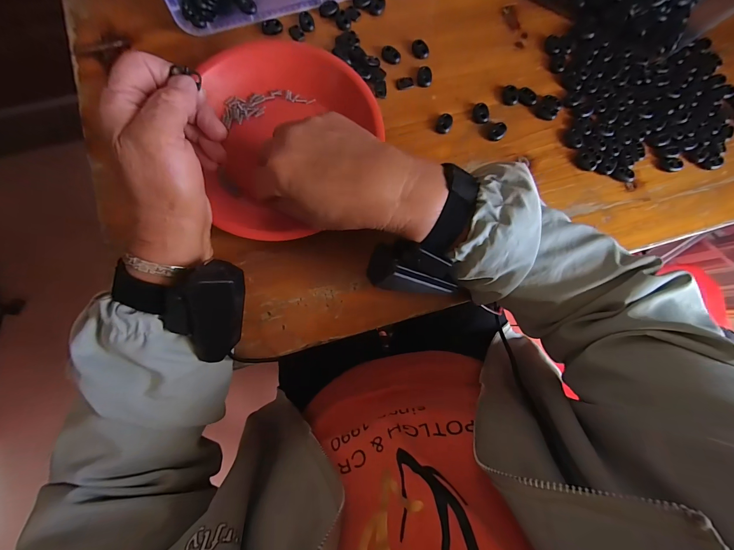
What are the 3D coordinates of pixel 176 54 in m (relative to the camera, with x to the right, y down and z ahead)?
(-0.204, -0.236, 0.343)

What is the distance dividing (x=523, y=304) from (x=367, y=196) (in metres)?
0.154

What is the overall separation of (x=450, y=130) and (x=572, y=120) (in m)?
0.134

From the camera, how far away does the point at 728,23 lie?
1.267ft

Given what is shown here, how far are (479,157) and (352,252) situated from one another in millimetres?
166

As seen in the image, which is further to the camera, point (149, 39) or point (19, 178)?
point (19, 178)

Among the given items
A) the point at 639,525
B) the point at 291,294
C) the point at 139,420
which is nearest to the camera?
the point at 639,525

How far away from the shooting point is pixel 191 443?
10.16 inches

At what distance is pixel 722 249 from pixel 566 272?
2.605ft

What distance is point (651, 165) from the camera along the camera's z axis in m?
0.347

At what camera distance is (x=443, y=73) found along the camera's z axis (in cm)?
34.6

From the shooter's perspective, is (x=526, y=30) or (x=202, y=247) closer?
(x=202, y=247)

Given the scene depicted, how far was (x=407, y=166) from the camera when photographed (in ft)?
0.714

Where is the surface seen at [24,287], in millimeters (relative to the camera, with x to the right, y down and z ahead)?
(-1190, 44, 1115)

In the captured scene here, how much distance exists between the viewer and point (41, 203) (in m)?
1.194

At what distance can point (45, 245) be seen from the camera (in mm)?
1199

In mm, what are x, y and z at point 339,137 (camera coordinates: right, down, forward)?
(-19, -95, 221)

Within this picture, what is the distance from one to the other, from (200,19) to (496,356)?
495 mm

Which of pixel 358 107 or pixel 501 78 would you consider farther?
pixel 501 78

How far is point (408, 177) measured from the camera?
0.704ft

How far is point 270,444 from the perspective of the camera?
1.080 feet

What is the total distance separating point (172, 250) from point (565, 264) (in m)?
0.275

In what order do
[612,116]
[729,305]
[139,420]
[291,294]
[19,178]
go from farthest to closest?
1. [19,178]
2. [729,305]
3. [612,116]
4. [291,294]
5. [139,420]
